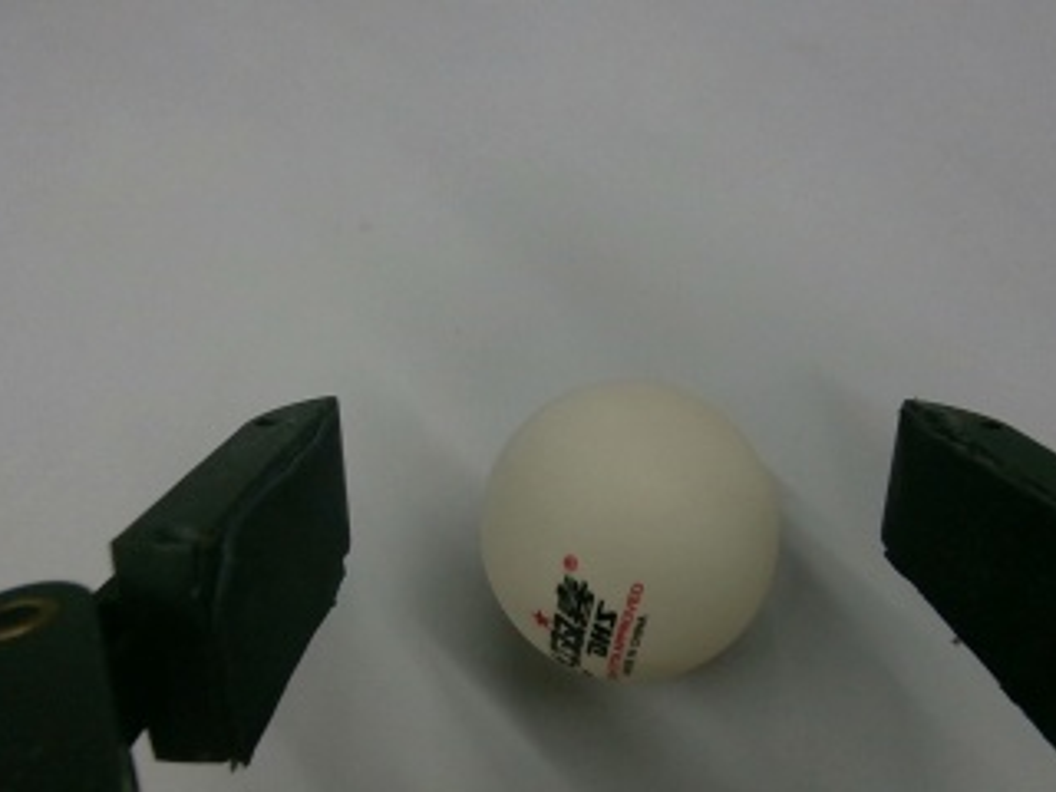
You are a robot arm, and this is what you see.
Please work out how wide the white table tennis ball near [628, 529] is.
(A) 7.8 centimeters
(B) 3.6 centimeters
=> (B) 3.6 centimeters
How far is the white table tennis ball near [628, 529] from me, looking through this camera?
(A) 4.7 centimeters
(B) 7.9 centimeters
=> (B) 7.9 centimeters
